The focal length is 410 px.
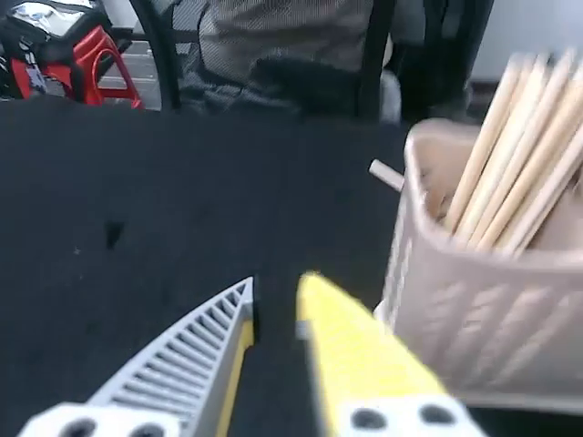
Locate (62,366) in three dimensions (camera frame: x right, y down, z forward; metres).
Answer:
(-0.153, 0.107, 0.291)

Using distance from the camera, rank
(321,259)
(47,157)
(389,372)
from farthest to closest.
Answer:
(47,157) → (321,259) → (389,372)

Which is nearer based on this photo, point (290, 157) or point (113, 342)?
point (113, 342)

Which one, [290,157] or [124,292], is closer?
[124,292]

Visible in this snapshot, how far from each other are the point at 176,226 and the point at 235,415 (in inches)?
6.70

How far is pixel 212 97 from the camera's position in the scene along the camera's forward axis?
2.475ft

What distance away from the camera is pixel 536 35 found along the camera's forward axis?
129.5 centimetres

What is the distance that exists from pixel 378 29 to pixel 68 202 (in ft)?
1.754

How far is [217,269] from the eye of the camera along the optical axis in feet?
1.099

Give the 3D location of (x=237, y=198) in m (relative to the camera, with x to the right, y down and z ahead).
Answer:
(-0.042, -0.013, 0.387)

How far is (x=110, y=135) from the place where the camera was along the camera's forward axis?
18.11 inches

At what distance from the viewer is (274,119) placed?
0.464m

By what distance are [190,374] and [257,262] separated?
0.830 ft

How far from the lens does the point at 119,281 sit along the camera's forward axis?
33.4 cm

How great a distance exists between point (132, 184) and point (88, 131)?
111 millimetres

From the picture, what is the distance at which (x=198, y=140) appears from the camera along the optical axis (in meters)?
0.446

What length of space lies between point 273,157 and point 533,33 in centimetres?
128.2

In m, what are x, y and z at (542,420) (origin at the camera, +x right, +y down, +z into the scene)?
(0.158, 0.125, 0.249)

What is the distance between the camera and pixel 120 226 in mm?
372

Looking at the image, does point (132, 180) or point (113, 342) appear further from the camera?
point (132, 180)

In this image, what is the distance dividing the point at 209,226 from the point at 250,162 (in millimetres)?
89

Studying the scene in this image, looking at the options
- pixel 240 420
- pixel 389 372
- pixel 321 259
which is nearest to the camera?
pixel 389 372

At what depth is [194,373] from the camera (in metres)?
0.085
